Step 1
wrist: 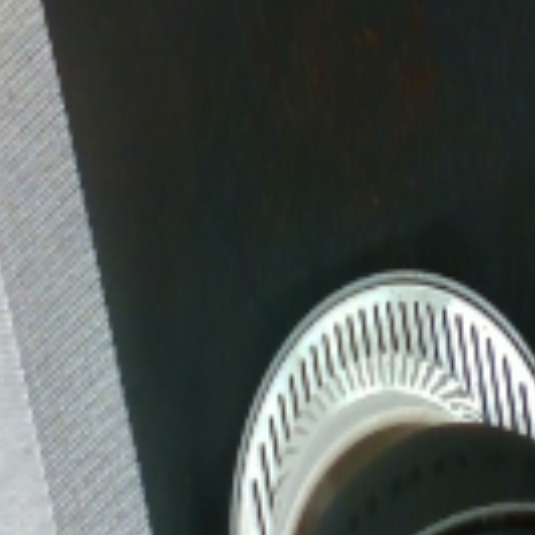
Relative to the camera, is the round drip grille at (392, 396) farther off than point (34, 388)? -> Nope.
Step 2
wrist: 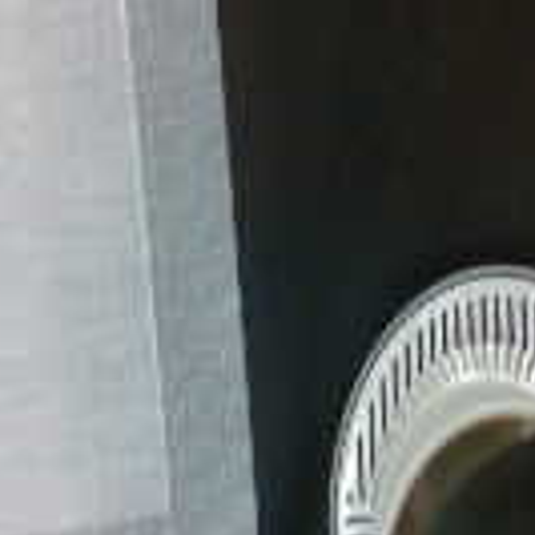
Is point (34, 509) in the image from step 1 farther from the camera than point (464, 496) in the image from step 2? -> Yep.
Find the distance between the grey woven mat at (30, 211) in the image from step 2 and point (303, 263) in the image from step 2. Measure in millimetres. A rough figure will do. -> 130 mm.
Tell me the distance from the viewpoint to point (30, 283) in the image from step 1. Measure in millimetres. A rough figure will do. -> 454 mm.
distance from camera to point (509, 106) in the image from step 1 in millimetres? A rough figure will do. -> 441 mm.
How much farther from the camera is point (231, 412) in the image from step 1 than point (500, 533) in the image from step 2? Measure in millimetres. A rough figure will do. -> 239 mm.
